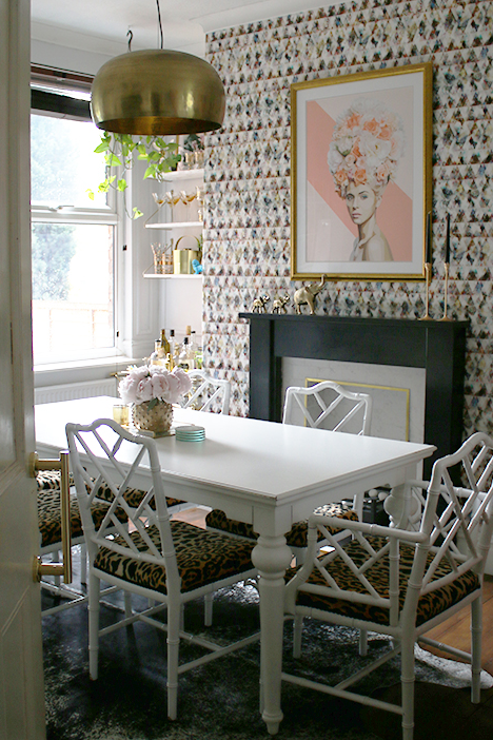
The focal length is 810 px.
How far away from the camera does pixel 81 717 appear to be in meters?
2.61

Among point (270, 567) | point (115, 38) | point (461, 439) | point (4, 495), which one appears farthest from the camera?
point (115, 38)

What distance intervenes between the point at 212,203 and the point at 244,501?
9.84 ft

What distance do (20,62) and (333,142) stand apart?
10.1 feet

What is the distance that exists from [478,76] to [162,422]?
225 cm

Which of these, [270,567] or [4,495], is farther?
[270,567]

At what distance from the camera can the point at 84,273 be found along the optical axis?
18.5ft

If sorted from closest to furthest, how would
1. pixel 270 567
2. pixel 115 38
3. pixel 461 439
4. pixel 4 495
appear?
1. pixel 4 495
2. pixel 270 567
3. pixel 461 439
4. pixel 115 38

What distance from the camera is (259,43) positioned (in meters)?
4.71

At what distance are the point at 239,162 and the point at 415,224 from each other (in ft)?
4.33

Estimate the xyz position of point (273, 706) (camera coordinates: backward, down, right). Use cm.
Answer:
(-250, 105, 8)

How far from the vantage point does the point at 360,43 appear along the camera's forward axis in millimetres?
4261

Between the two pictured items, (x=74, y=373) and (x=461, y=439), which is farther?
(x=74, y=373)

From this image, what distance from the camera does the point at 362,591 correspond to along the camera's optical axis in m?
2.45

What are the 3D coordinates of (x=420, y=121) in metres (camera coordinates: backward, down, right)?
(-4.04, -1.25, 0.88)

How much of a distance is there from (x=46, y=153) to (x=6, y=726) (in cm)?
451

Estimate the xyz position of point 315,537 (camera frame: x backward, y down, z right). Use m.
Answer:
(-2.35, 0.49, 0.20)

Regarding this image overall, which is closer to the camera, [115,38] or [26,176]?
[26,176]

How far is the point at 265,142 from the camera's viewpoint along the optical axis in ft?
15.6

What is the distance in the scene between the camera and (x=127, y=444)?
3.18 metres

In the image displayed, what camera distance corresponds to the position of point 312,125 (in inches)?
176

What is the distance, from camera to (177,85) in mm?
2437

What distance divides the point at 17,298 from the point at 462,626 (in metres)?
2.50
